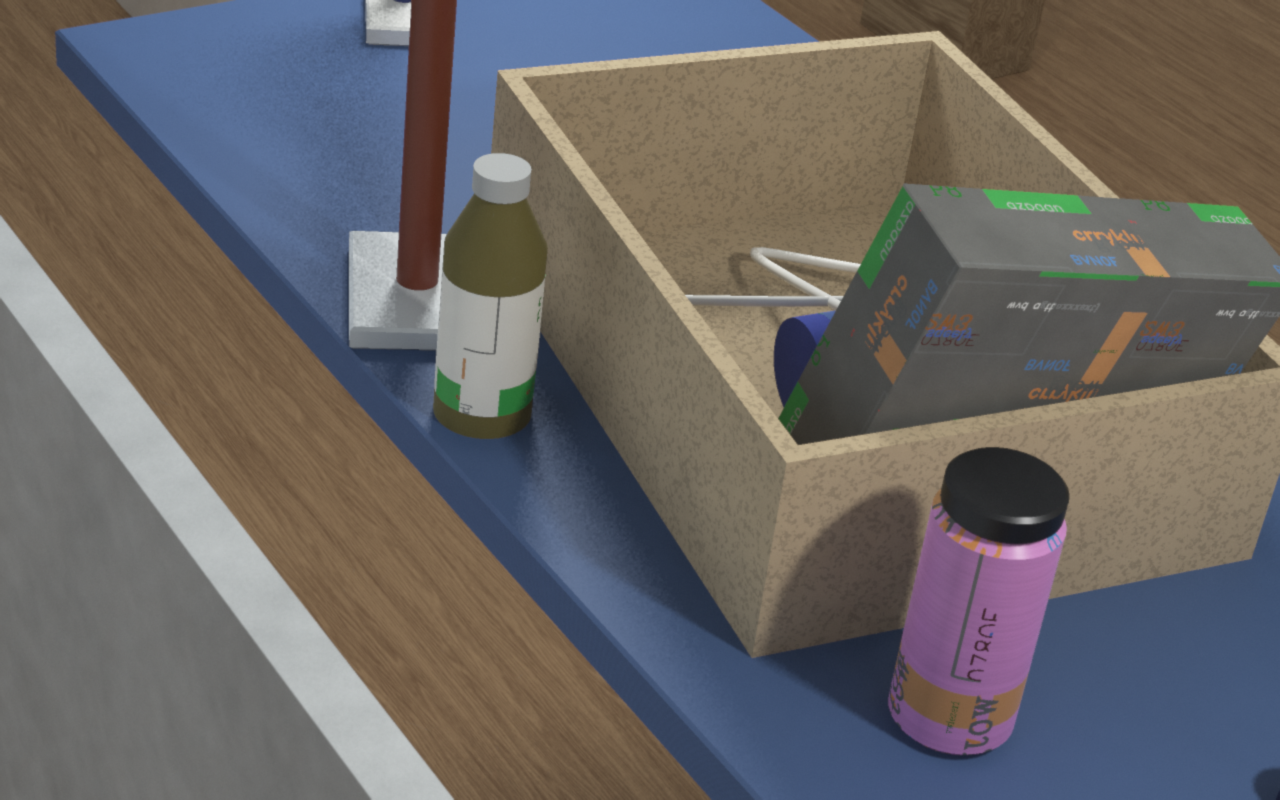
<question>Going by depth from the camera, is the jar at <978, 600> the nearer one relative to the bottle at <490, 305>? (Y/N)</question>
<answer>Y.</answer>
<question>Please give distance of the box at <1032, 308> from the jar at <978, 600>. (Unit: mm)</question>
<answer>146 mm.</answer>
<question>Estimate how far from the lens the box at <1032, 308> is. (Unit: mm)</question>
<answer>1074 mm.</answer>
<question>Estimate the camera's range to pixel <394, 593>. (Unit: mm)</question>
<answer>2567 mm.</answer>
<question>Distance of pixel <702, 540> from the lens in mm?</question>
<answer>1163 mm.</answer>
<question>Depth reading at pixel <578, 57> in mm?</question>
<answer>1646 mm.</answer>
<question>Which of pixel <612, 119> and pixel <500, 161> is at the greater distance from the camera?</question>
<answer>Pixel <612, 119>.</answer>
<question>Let me know the depth of pixel <1063, 599>. (Unit: mm)</question>
<answer>1190 mm.</answer>
